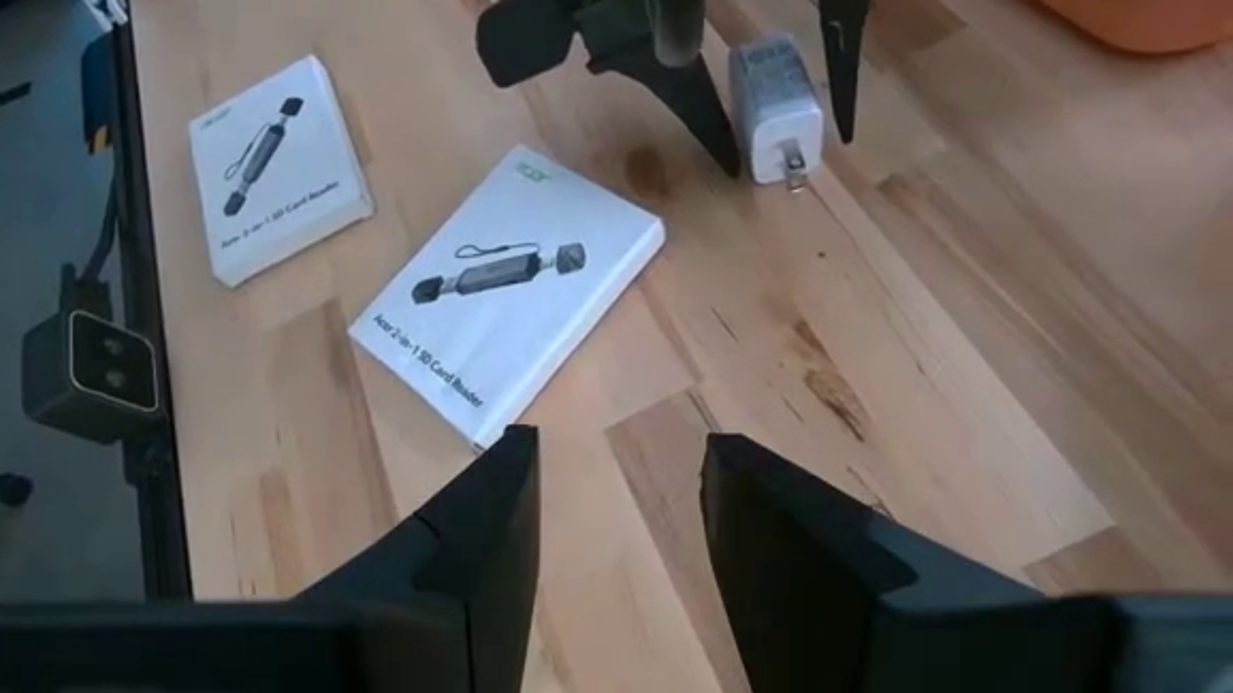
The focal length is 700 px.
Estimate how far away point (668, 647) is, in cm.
22.9
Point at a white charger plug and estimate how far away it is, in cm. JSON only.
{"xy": [779, 114], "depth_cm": 25.4}
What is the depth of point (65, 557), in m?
1.321
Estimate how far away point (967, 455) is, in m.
0.230
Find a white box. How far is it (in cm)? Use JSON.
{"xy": [530, 263], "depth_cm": 28.9}
